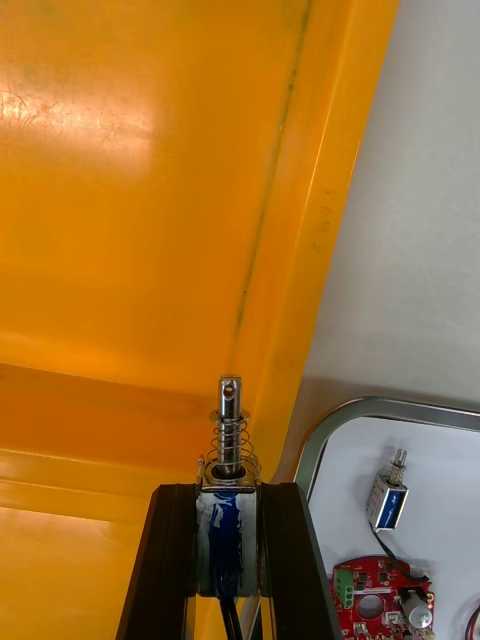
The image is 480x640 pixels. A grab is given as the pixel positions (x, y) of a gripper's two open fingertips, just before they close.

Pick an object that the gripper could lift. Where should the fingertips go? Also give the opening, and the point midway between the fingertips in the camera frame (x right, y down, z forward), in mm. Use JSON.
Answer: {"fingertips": [[359, 479], [415, 487]], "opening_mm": 39, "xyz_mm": [102, 112, 252]}

